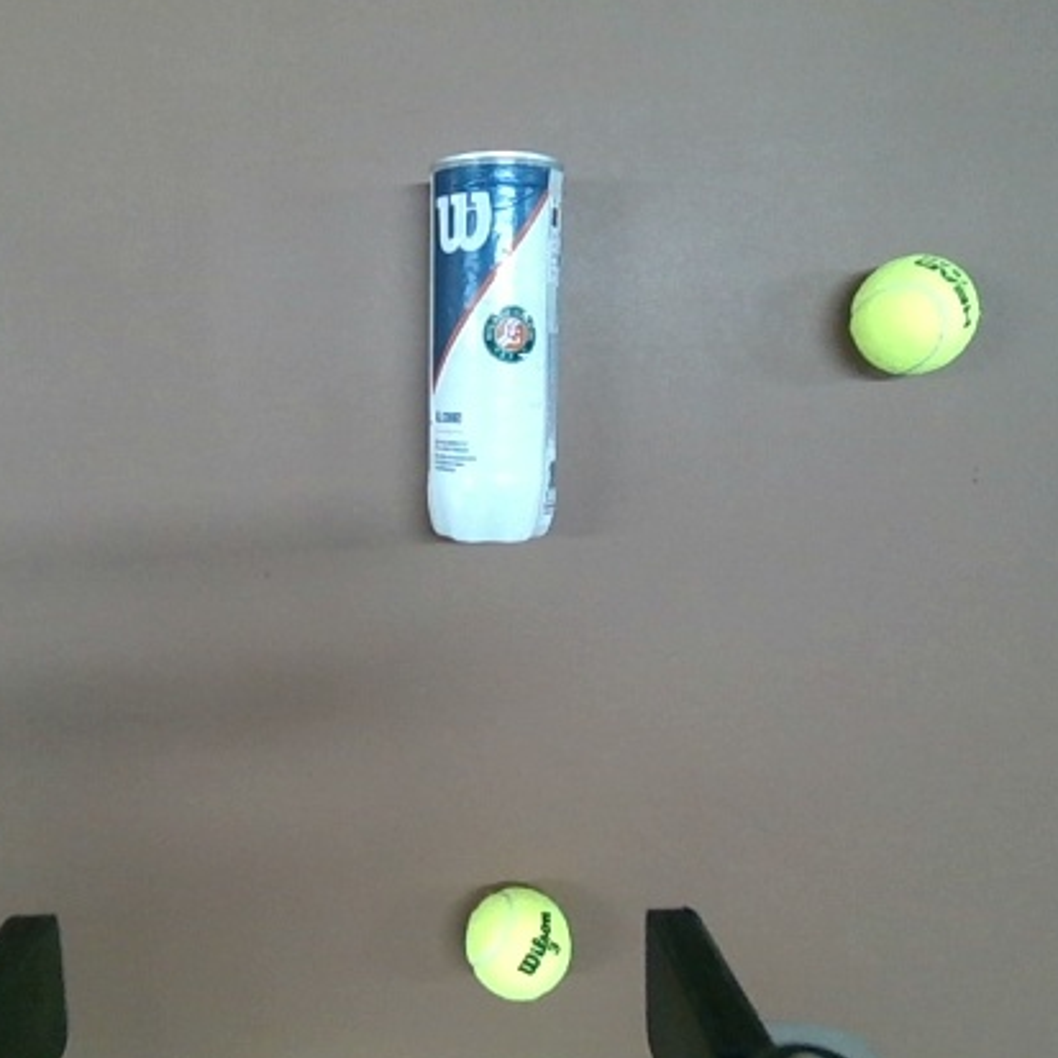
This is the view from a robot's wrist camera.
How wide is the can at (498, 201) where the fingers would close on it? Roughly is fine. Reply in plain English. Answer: In reality, the can at (498, 201) is 7 centimeters wide.
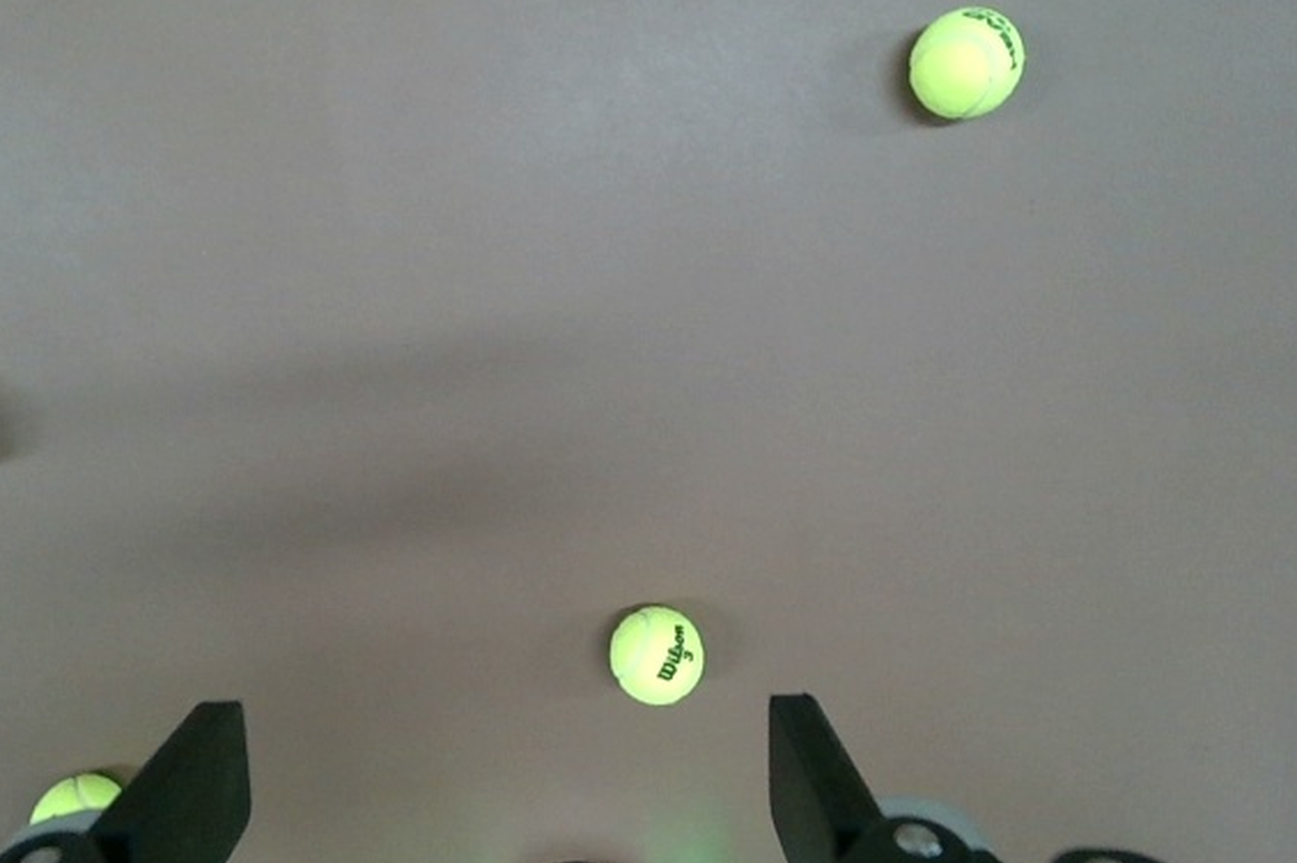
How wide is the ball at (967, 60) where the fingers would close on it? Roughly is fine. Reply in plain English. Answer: In reality, the ball at (967, 60) is 7 centimeters wide.
